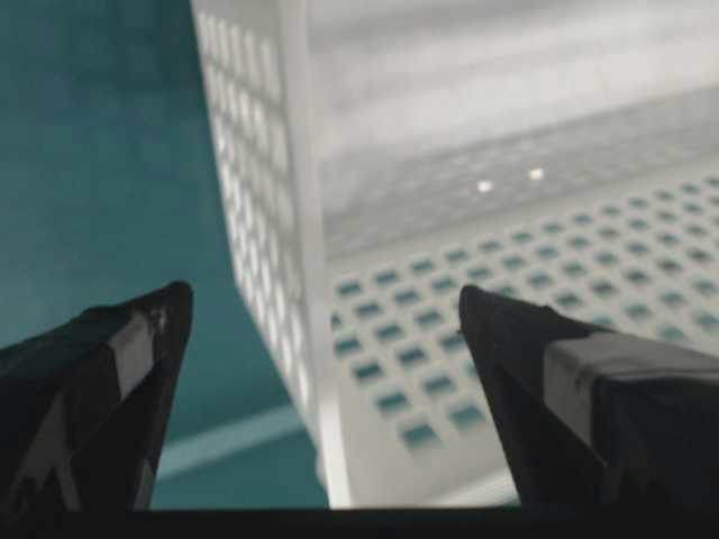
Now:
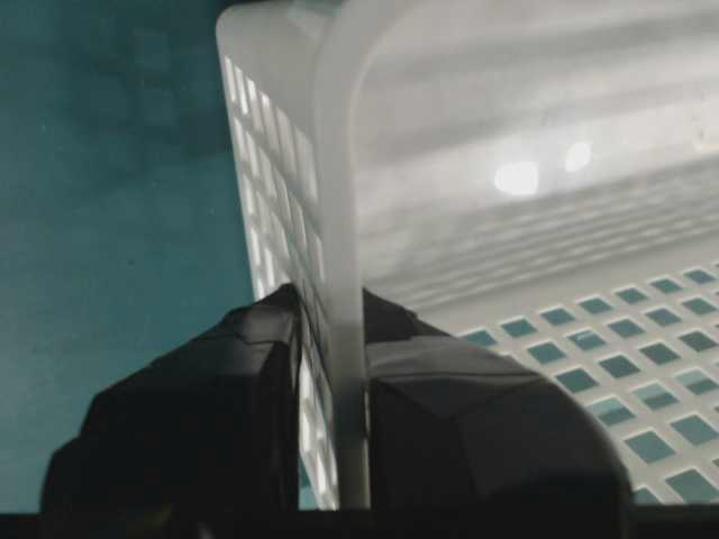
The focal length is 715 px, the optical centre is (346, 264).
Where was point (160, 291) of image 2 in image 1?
[170, 223]
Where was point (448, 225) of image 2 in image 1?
[415, 167]
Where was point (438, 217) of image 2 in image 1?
[406, 160]
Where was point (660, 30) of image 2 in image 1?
out of view
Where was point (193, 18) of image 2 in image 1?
out of view
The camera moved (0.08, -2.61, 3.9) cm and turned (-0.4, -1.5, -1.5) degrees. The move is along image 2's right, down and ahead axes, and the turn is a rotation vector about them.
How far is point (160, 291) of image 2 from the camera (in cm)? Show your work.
Match in image 1: (170, 223)
Lens distortion: small
Without the rotation = (170, 223) rotated by (0.4, 1.5, 1.5) degrees = (191, 214)
Parallax in y = 214 - 291 = -77 px
Pixels from centre = 214 - 264 = -50 px
Depth = (focal length · move down - pixels from centre · move ahead) / parallax = (715 · (-2.61) - (-50) · 3.9) / (-77) = (-1866.15 - (-195)) / (-77) = -1671.15 / (-77) = 21.7 cm
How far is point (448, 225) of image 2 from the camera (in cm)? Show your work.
Match in image 1: (415, 167)
Lens distortion: small
Without the rotation = (415, 167) rotated by (0.4, 1.5, 1.5) degrees = (437, 164)
Parallax in y = 164 - 225 = -61 px
Pixels from centre = 164 - 264 = -100 px
Depth = (focal length · move down - pixels from centre · move ahead) / parallax = (715 · (-2.61) - (-100) · 3.9) / (-61) = (-1866.15 - (-390)) / (-61) = -1476.15 / (-61) = 24.2 cm
